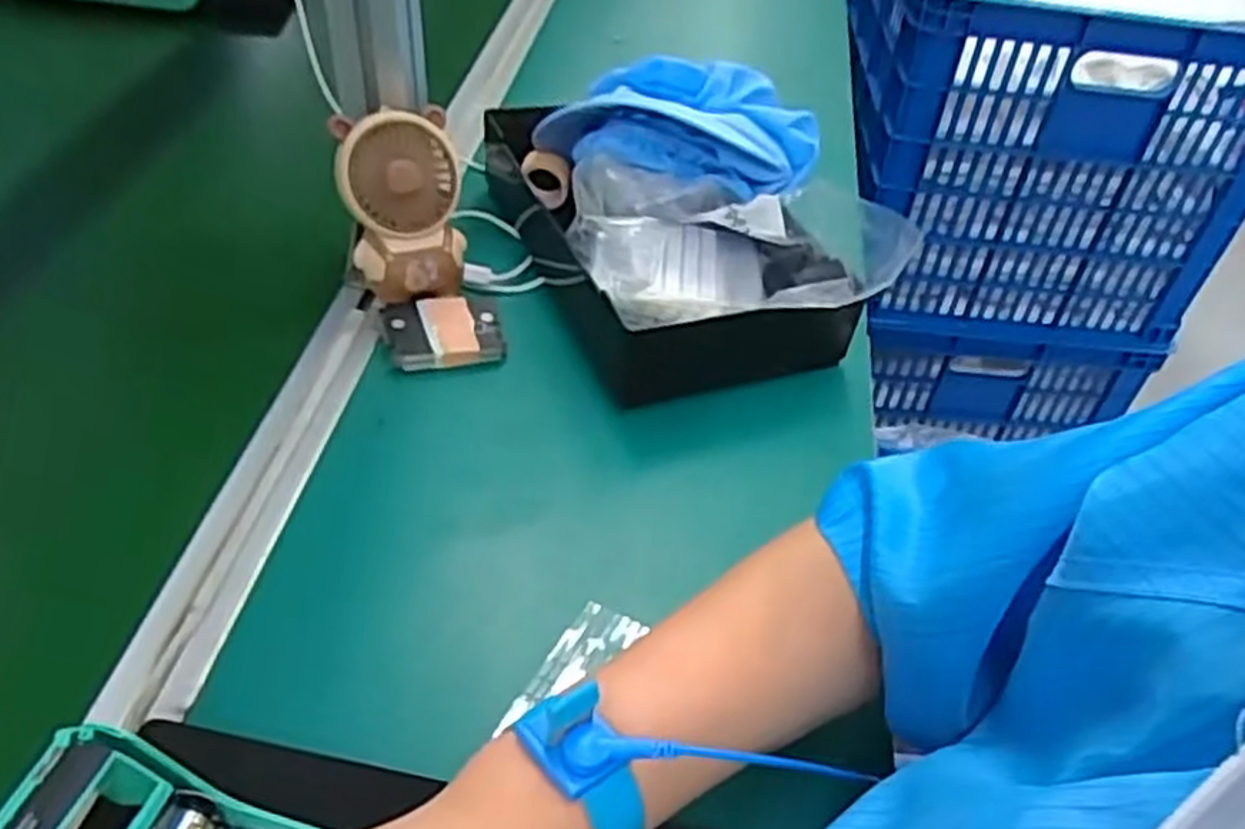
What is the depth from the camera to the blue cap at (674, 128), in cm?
63.5
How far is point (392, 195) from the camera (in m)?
0.535
